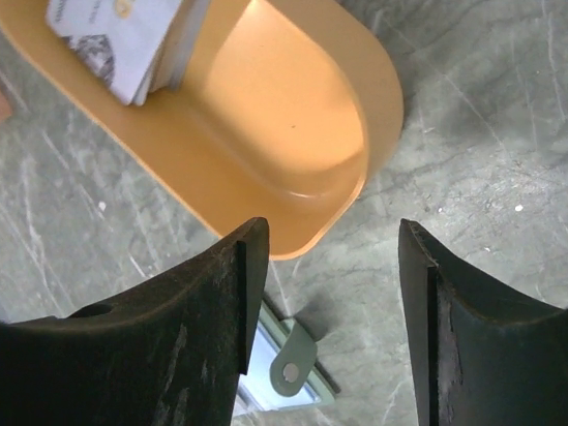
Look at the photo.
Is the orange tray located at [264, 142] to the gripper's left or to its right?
Pretty sure it's left.
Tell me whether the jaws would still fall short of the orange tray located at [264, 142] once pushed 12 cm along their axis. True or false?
false
